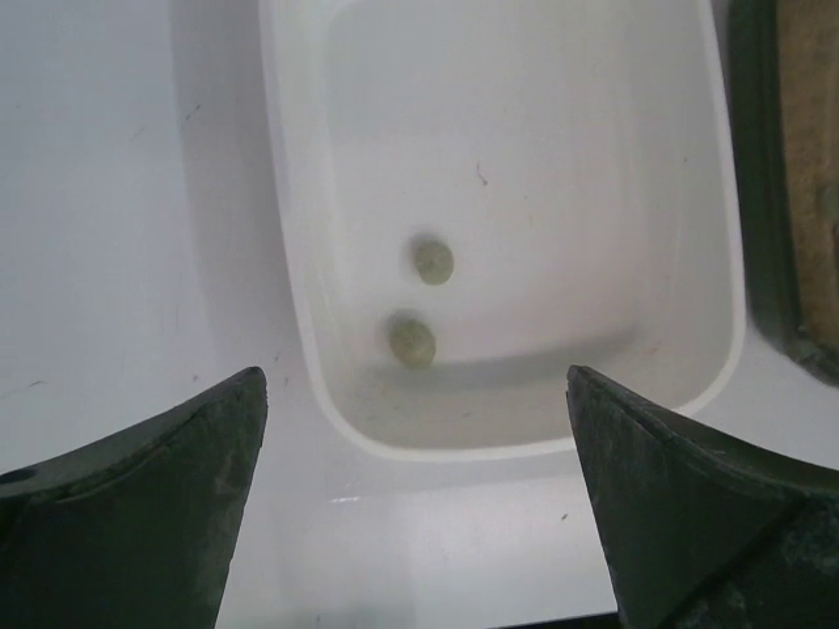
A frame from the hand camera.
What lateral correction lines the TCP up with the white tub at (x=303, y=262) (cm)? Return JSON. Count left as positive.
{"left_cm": 6.7}
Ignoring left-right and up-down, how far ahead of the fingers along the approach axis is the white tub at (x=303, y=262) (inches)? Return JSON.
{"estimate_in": 5.3}
